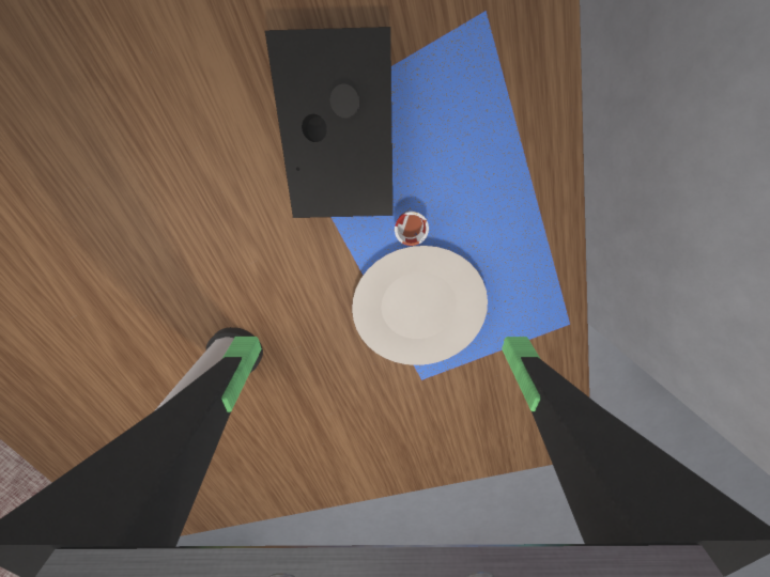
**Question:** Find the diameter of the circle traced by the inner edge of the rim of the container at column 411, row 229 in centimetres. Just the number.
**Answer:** 4.0

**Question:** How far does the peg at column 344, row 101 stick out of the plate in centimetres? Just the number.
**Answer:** 1.0

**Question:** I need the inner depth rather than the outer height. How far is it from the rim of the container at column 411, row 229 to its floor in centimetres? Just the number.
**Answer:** 2.3

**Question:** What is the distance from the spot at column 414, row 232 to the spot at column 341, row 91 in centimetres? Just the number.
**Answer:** 19.6

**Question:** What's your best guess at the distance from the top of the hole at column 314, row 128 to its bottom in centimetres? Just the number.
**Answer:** 2.9

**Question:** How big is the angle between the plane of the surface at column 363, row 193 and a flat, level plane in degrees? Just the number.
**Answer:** 0

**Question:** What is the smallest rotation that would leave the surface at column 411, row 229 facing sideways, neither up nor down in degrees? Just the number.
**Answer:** 90

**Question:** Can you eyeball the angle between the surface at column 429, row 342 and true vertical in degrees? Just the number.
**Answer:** 71

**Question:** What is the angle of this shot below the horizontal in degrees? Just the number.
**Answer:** 66

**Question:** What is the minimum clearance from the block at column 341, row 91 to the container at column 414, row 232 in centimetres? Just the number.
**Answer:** 0.9

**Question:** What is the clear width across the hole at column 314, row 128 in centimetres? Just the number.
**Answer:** 3.0

